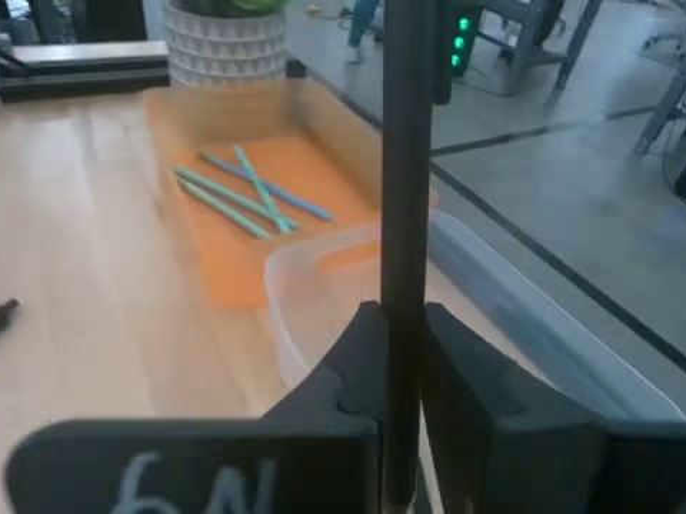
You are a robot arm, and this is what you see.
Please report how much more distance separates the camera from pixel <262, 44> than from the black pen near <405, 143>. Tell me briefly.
42 cm behind.
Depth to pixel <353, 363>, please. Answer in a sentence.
It's 7 cm away.
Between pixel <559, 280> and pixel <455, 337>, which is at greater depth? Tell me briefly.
Probably pixel <559, 280>.
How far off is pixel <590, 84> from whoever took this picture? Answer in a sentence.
I'd say 366 cm.
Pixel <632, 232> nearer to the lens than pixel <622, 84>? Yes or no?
yes
